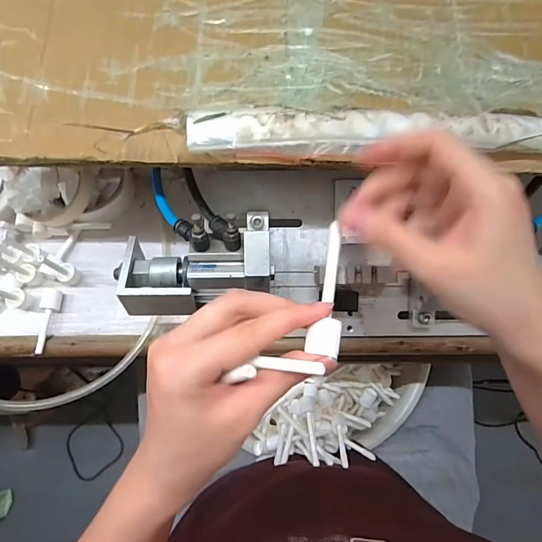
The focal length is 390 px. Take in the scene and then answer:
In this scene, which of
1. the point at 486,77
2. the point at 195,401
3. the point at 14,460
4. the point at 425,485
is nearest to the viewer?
the point at 195,401

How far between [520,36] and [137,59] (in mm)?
310

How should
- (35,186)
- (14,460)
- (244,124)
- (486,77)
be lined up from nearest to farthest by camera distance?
(244,124)
(486,77)
(35,186)
(14,460)

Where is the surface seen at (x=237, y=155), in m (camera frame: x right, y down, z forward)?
(-0.025, -0.085, 0.287)

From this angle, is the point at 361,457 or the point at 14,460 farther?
the point at 14,460

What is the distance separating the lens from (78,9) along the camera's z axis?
1.075 ft

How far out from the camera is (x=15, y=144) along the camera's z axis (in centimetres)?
29.9

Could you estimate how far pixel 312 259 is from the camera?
0.38 metres

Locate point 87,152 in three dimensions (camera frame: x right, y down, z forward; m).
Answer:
(-0.139, -0.089, 0.295)

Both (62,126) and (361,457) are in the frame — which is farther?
(361,457)

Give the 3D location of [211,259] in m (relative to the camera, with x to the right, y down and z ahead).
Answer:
(-0.050, -0.009, 0.321)

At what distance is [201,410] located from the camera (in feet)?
0.62

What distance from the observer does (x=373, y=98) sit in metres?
0.30

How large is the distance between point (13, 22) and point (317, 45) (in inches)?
9.86

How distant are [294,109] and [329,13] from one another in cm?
10.4

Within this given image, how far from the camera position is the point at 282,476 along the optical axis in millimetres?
387

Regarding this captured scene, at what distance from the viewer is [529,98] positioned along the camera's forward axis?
306 mm

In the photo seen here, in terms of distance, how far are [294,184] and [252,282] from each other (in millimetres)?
110

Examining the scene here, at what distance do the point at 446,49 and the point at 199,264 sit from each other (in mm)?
264

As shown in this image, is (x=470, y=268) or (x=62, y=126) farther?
(x=62, y=126)

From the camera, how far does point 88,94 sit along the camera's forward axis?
309mm

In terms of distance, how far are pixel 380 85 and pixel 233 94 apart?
0.11 m

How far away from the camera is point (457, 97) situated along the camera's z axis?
30.9 cm
